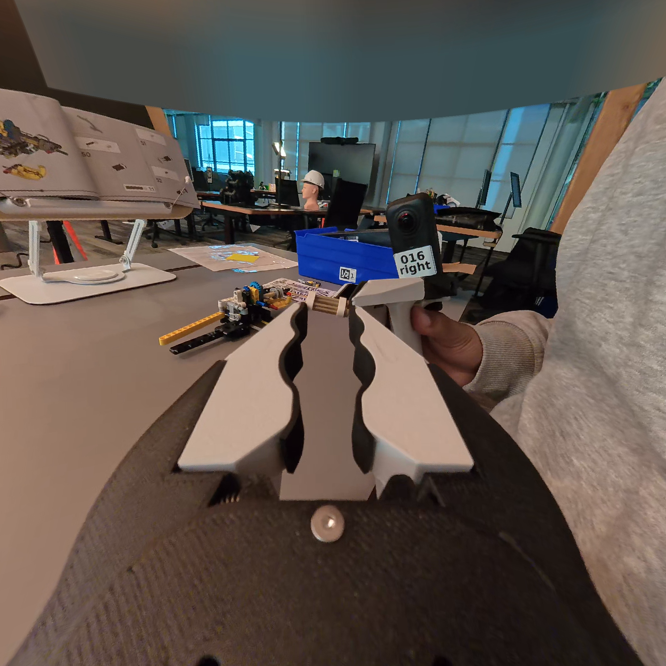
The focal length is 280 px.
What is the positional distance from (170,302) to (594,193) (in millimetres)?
530

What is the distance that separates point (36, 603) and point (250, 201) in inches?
116.98

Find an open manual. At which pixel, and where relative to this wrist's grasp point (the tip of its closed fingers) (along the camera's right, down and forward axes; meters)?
(90, 169), offset (-0.353, -0.224, 0.254)

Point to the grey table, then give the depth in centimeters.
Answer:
(90, 378), 27.8 centimeters

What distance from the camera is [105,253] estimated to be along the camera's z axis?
3316mm

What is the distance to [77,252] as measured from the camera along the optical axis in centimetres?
207.9

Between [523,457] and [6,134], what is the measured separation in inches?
23.15

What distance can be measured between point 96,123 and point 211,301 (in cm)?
30.4

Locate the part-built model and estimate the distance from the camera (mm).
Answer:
(248,306), 395 mm

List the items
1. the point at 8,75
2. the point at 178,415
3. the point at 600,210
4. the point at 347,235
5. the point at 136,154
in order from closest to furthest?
the point at 178,415, the point at 600,210, the point at 8,75, the point at 136,154, the point at 347,235

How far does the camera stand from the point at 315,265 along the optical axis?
660mm

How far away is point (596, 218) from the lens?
19.0 cm

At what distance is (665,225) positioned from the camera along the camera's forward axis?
140 millimetres

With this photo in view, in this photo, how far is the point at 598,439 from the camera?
150 millimetres

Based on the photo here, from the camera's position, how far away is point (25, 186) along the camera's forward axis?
0.35 meters

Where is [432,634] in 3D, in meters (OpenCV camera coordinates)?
(0.014, 0.042, 0.039)

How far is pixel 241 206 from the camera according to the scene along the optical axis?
2515mm

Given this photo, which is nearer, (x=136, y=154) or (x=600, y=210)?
(x=600, y=210)

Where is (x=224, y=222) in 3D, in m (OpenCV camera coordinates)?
(-1.012, -1.035, 2.618)

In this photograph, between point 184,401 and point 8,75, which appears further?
point 8,75

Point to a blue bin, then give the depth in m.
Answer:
(335, 252), 0.617 m
